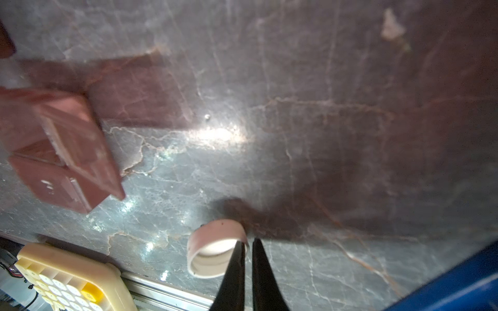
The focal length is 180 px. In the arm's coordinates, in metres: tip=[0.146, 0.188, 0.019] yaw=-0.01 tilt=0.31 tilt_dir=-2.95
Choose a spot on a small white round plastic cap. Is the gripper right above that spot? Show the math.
Small white round plastic cap: at (211, 242)
Spot straight below the gripper: (249, 234)
Offset right in the picture ≈ -0.014 m
Offset up in the picture ≈ 0.010 m (as if seen from straight overhead; perspective puts the point's pixel below the landing spot)
Picture right, in the arm's axes = (cos(yaw), sin(yaw)) = (cos(-0.01), sin(-0.01)) = (1.000, -0.010)
Picture up, in the arm's axes = (-sin(yaw), cos(yaw)) = (0.010, 1.000)
Move = offset right × picture right + offset up × picture up = -0.014 × (1.000, -0.010) + 0.010 × (0.010, 1.000) = (-0.014, 0.010) m
New position = tip + move = (0.146, 0.188) + (-0.014, 0.010) = (0.132, 0.198) m
Length of the move = √((-0.014)² + 0.010²) = 0.017 m
Lined up (within 0.02 m)? 0.017 < 0.02, so yes
